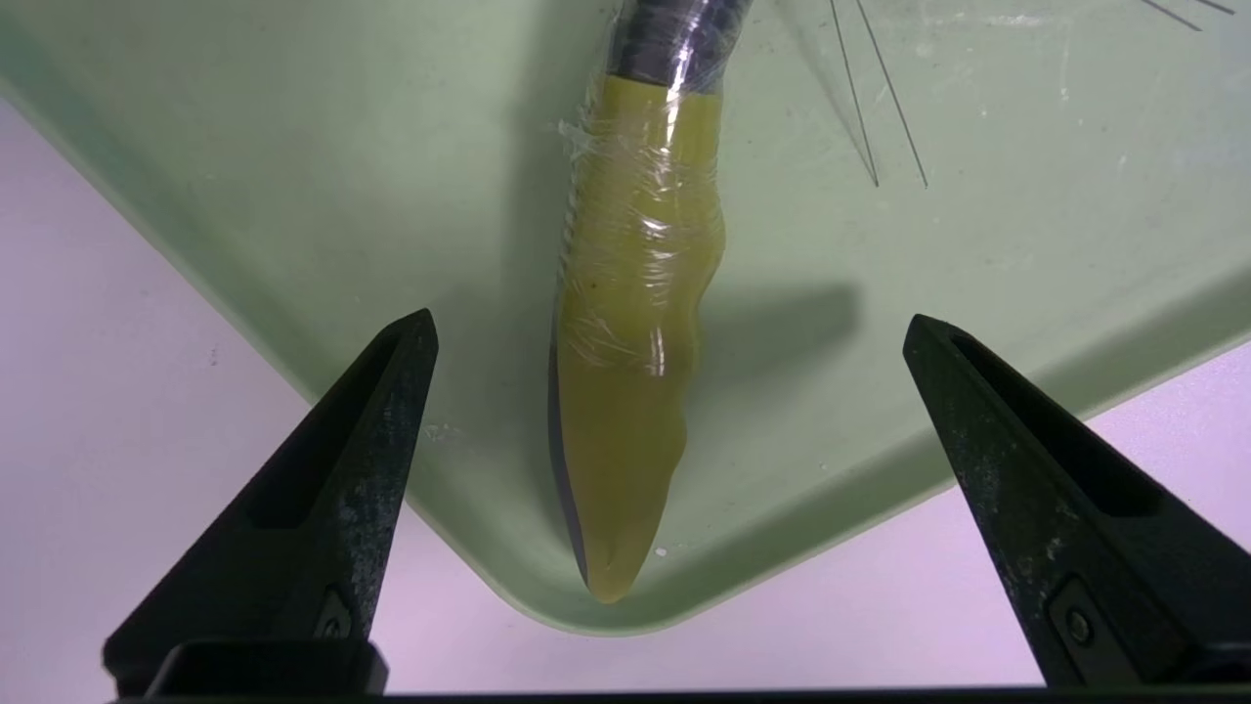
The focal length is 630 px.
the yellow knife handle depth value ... 10.3 cm
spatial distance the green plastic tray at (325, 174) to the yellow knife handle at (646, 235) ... 7.1 cm
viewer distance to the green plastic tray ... 12.8 cm
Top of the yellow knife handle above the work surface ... 3.3 cm
